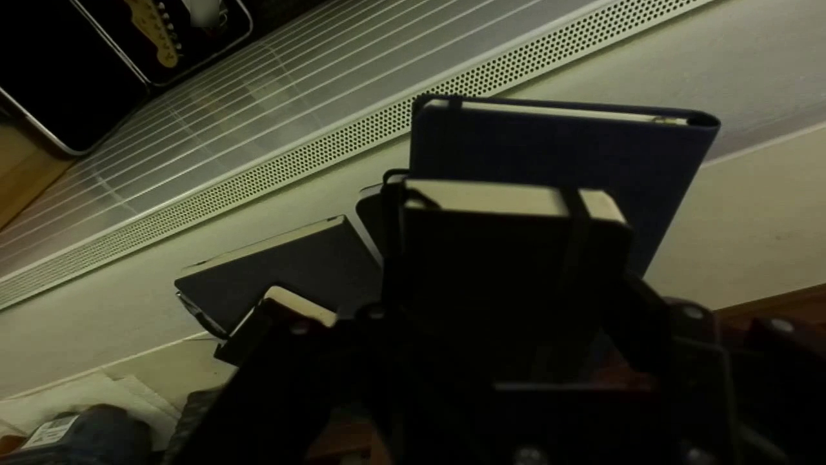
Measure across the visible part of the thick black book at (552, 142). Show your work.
Physical size ≈ 13.3 cm
Edges: (441, 96), (682, 197)
Size in the image = √((682 − 441)² + (197 − 96)²) = 261 px
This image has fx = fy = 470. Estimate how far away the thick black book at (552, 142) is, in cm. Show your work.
Depth = focal length × physical size / size in the image = 470 × 13.3 / 261 = 24.0 cm
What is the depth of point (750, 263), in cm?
32.4
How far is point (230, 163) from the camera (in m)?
0.538
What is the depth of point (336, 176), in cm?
50.6
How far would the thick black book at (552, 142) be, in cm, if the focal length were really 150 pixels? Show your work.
Depth = focal length × physical size / size in the image = 150 × 13.3 / 261 = 7.6 cm
